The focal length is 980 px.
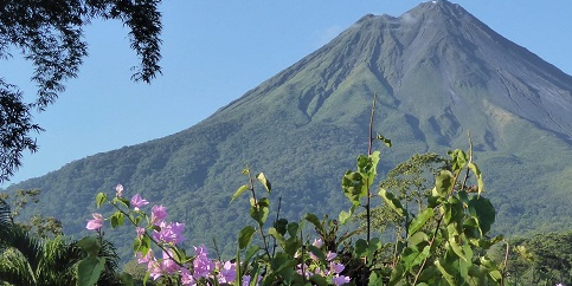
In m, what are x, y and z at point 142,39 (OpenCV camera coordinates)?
(-1.92, -1.40, 13.29)

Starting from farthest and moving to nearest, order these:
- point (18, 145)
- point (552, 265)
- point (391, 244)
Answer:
point (552, 265)
point (18, 145)
point (391, 244)

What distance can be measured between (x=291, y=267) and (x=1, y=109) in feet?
38.0

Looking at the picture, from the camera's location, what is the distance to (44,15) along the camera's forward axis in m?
13.3

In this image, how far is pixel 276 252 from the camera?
225 centimetres

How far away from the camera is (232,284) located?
2.08 m

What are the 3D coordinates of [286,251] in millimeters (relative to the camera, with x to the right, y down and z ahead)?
(0, 239, 2157)

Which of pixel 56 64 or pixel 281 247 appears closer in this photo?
pixel 281 247

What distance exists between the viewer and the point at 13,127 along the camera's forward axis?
12990 mm

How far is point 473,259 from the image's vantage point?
2128 mm

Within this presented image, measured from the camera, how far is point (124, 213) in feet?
7.25

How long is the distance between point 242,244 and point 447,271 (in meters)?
0.45

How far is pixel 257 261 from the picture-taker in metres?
2.12

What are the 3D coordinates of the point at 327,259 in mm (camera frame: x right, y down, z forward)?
(104, 293, 2448)

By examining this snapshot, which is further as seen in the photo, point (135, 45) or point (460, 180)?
point (135, 45)

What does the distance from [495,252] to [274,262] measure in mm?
42878

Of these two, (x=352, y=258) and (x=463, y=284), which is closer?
(x=463, y=284)

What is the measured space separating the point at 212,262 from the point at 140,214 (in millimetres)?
200

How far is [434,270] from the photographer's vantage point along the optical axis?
2.11 m

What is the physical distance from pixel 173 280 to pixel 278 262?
451mm

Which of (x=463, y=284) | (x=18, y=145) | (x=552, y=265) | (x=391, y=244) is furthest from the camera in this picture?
(x=552, y=265)

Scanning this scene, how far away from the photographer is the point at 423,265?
2.15m

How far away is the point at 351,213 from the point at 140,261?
0.51 metres
